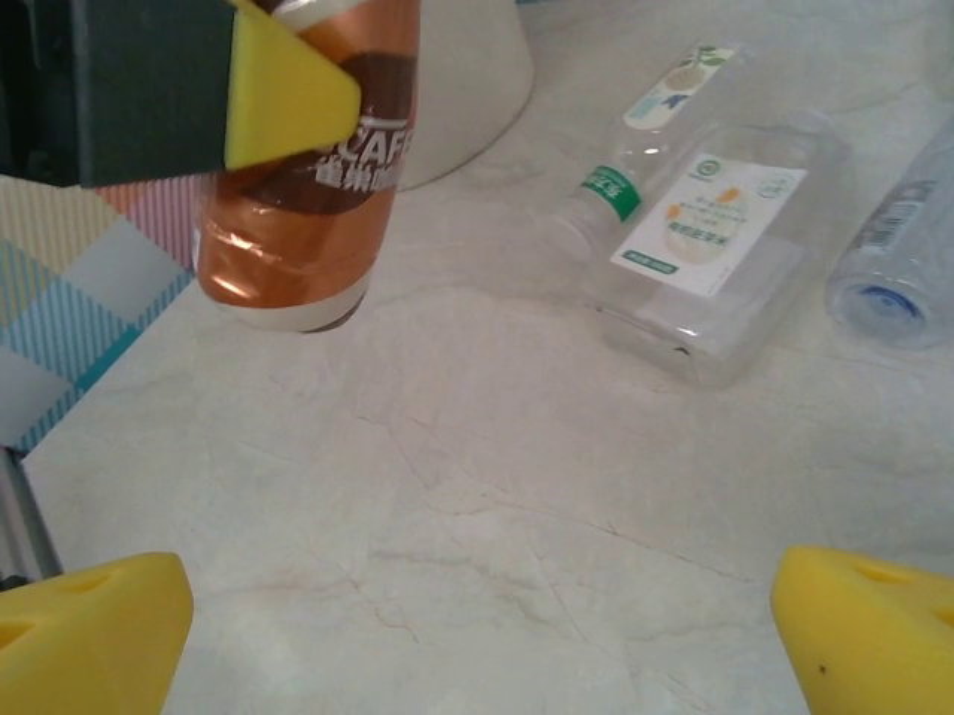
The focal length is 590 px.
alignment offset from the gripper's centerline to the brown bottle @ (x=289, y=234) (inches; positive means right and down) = (-2.1, -1.2)
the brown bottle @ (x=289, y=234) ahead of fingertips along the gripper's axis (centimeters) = 9.9
